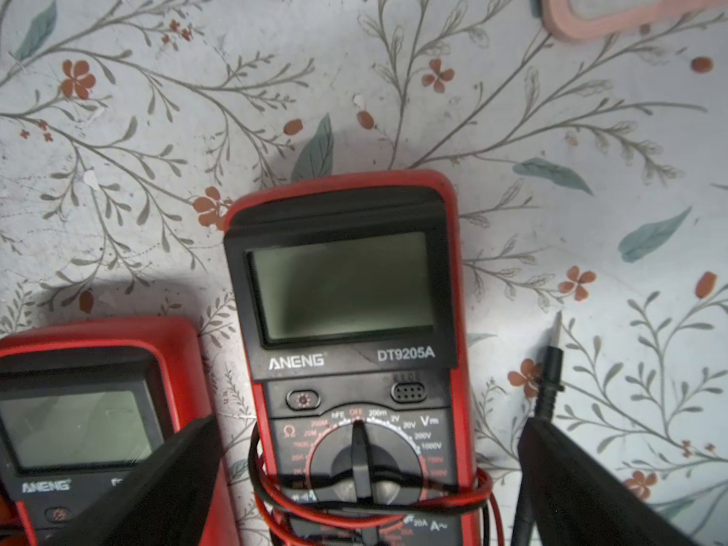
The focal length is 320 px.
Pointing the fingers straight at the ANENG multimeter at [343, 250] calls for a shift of 0.012 metres to the left and 0.036 metres up.
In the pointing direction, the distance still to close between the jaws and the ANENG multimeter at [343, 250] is 0.043 metres.
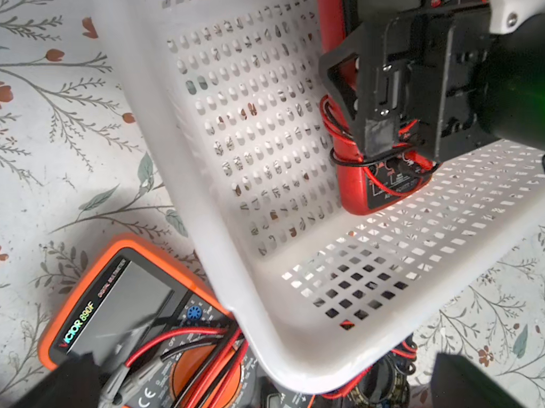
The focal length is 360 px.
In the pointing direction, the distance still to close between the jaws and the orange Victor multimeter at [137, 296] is 0.095 metres.
